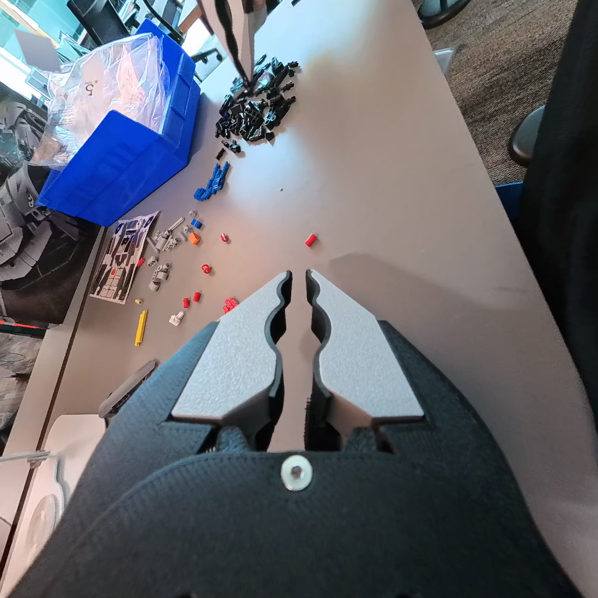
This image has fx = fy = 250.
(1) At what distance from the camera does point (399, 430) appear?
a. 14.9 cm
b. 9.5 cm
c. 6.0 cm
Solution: c. 6.0 cm
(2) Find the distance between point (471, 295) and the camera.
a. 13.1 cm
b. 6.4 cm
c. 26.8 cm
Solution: a. 13.1 cm
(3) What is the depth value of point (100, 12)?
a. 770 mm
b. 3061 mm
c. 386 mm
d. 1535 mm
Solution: d. 1535 mm
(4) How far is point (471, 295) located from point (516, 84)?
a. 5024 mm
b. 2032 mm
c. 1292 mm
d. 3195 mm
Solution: c. 1292 mm
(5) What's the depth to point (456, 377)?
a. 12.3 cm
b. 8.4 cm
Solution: a. 12.3 cm
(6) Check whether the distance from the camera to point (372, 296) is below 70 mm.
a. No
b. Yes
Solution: a. No
